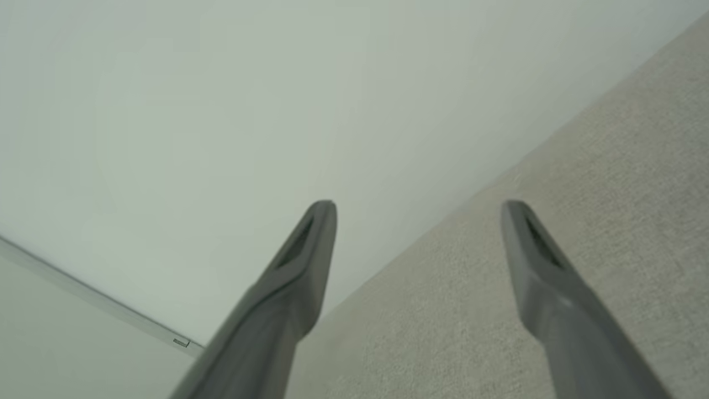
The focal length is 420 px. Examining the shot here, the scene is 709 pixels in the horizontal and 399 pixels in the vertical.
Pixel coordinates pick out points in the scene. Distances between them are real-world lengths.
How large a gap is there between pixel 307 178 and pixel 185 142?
0.724 feet

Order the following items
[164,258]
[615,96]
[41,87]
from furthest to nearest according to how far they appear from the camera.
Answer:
[164,258] > [41,87] > [615,96]

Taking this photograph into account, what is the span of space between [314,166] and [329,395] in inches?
15.32

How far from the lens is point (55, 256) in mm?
1030

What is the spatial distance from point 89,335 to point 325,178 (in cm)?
71.9

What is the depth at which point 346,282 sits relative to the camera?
0.870 meters

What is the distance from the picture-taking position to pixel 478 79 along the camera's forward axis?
567 millimetres

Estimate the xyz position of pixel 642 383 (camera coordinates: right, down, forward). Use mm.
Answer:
(43, 28, 56)

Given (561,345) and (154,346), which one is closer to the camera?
(561,345)

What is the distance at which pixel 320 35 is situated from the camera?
58.8cm

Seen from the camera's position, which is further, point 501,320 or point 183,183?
point 183,183

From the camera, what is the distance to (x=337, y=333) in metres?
0.524

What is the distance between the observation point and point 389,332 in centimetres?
40.7

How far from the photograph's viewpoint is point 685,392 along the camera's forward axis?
159 millimetres

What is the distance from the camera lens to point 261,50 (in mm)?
623

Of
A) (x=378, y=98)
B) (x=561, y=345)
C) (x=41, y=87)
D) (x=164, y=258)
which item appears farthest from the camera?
(x=164, y=258)

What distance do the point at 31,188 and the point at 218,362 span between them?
1054 millimetres

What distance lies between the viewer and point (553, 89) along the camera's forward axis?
54.9 cm

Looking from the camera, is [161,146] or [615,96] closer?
[615,96]

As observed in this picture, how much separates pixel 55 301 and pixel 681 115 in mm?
1237

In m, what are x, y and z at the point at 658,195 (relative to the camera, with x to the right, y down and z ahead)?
(0.189, -0.002, 0.231)

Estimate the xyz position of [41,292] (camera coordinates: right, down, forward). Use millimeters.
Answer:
(-718, 214, 1029)

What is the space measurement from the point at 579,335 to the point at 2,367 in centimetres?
117.3
